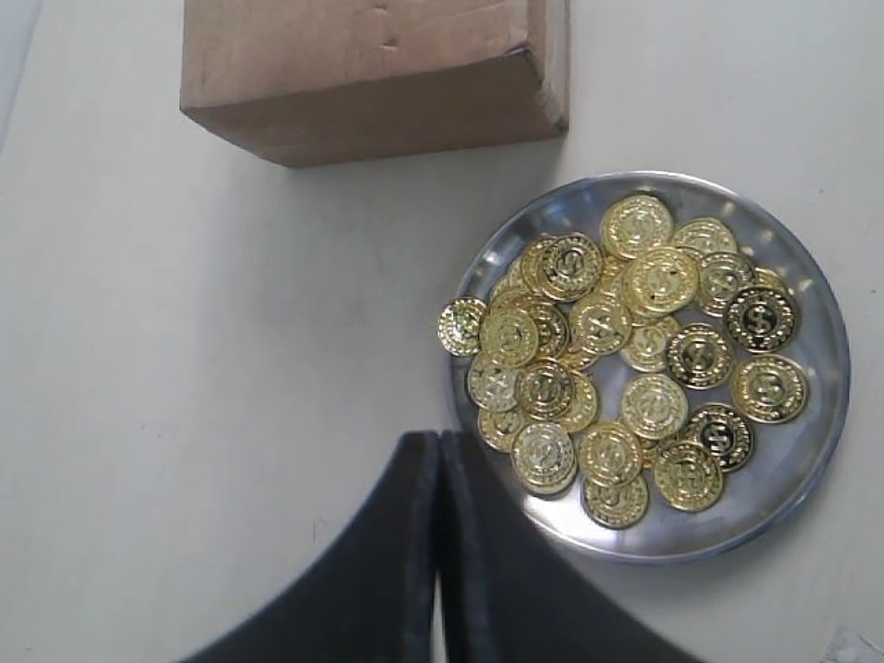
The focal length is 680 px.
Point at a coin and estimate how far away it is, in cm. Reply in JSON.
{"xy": [768, 386], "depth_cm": 33.9}
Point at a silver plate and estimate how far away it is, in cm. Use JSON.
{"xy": [793, 452], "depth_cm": 33.0}
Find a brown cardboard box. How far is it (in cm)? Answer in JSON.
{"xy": [305, 82], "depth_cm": 33.9}
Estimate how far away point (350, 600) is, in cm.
6.8
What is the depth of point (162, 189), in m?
0.509
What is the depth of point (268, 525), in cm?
44.1
